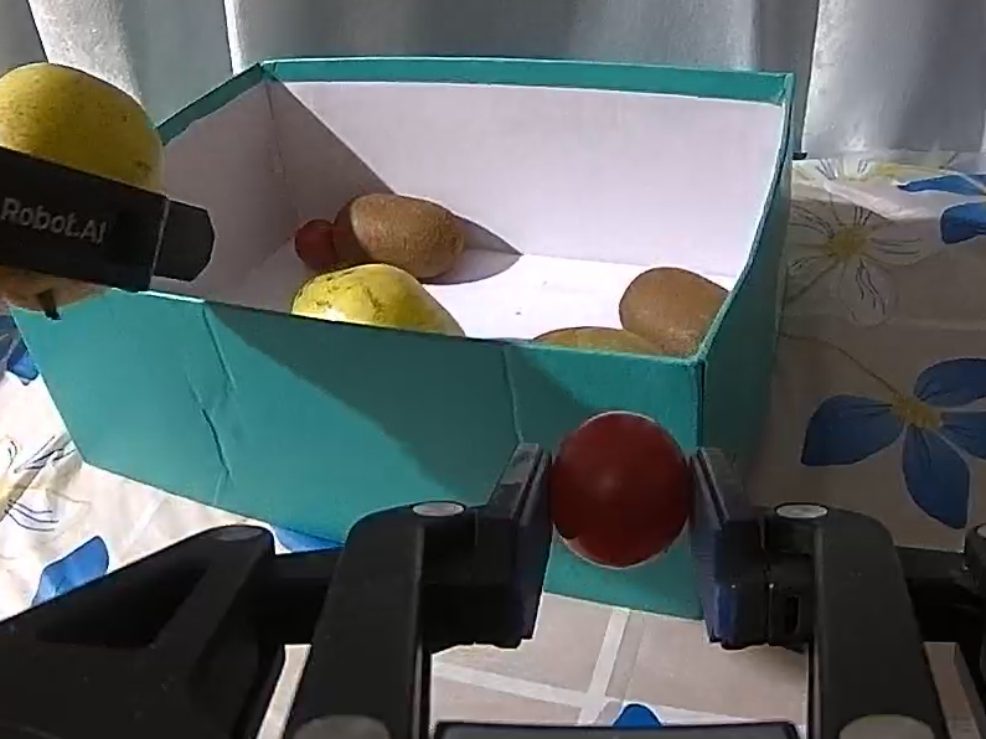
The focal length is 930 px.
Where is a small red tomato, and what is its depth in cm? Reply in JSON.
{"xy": [619, 480], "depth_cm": 13.1}
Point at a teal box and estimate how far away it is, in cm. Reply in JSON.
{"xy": [578, 179], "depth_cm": 45.3}
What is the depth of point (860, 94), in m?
0.540
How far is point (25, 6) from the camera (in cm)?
52.1
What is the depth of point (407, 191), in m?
0.488
